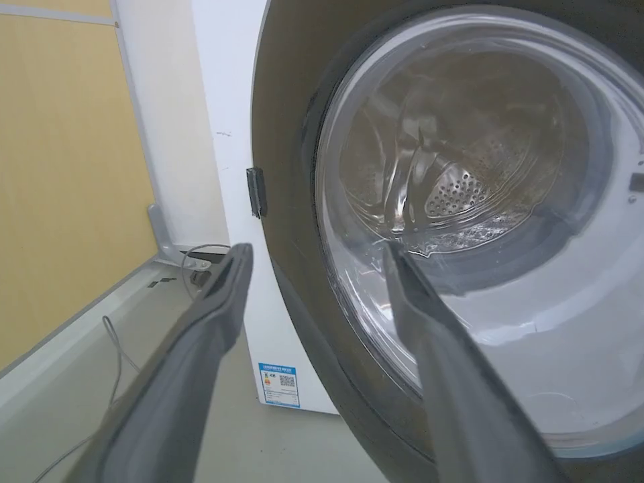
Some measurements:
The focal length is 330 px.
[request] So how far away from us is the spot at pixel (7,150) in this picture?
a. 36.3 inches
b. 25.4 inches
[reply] b
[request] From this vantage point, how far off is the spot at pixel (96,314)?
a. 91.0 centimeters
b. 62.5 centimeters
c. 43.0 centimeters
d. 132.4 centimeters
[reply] a
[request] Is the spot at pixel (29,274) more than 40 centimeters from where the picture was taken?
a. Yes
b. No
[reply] a
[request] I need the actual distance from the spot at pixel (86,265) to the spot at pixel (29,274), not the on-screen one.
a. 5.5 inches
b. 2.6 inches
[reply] a
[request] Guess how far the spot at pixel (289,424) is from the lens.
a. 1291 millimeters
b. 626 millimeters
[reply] b
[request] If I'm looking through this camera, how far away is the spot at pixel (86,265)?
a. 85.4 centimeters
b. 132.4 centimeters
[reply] a
